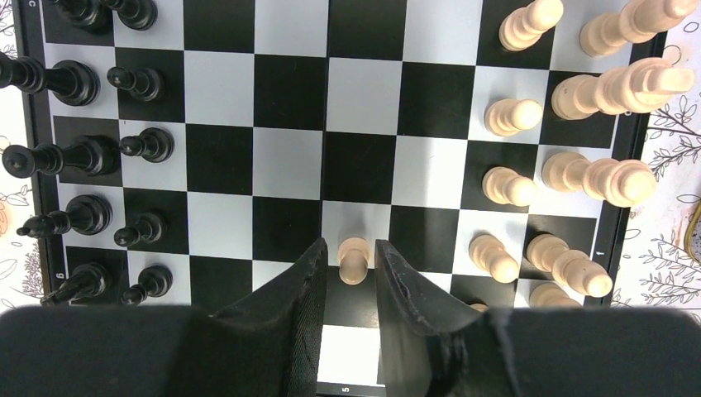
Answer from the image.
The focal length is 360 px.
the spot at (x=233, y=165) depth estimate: 6.5 in
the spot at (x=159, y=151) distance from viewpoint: 6.2 in
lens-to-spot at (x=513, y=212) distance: 6.5 in
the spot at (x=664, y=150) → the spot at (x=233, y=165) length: 8.2 in
